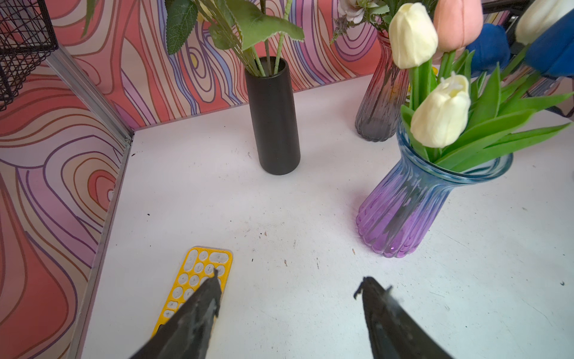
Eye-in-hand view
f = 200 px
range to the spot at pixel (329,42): 60.7 centimetres.
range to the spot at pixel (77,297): 36.4 centimetres.
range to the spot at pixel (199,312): 8.0 centimetres.
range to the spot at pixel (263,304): 31.7 centimetres.
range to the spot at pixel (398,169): 24.8 centimetres.
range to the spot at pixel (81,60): 47.0 centimetres.
